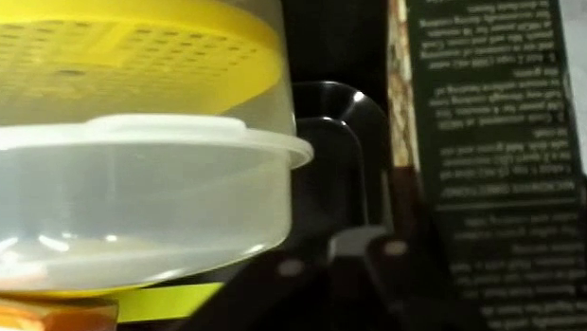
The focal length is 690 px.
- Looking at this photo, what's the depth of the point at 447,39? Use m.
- 0.142 m
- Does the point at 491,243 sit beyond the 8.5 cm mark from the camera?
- yes
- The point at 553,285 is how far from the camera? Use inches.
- 5.2 in
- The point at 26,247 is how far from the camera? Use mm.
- 220 mm
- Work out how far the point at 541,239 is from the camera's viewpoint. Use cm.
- 13.4 cm
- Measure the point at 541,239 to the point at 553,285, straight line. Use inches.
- 0.4 in
